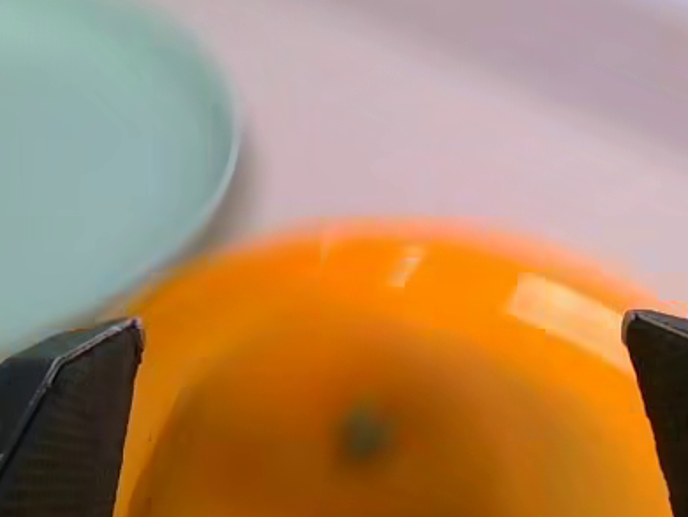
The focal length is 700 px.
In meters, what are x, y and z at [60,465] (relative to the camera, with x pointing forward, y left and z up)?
(0.071, 0.030, -0.022)

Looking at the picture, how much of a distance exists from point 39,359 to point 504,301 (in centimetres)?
14.8

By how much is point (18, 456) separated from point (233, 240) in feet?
0.498

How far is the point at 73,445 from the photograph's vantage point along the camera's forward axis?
74 millimetres

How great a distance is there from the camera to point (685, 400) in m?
0.089

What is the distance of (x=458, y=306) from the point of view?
19.8cm

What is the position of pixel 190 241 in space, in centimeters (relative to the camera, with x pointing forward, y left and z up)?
(20.6, 4.6, 0.5)

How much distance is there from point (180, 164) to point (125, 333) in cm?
15.0

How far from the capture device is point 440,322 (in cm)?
19.3

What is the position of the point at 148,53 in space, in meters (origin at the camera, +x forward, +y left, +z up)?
(0.281, 0.079, 0.083)

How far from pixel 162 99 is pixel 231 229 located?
0.254ft

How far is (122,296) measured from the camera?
0.619 ft

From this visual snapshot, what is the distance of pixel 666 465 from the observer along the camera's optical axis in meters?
0.094

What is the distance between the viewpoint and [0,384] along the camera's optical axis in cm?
7.3

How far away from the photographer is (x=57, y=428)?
0.233 feet

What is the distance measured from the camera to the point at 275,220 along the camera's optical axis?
223mm

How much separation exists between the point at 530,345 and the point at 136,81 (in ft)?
0.586
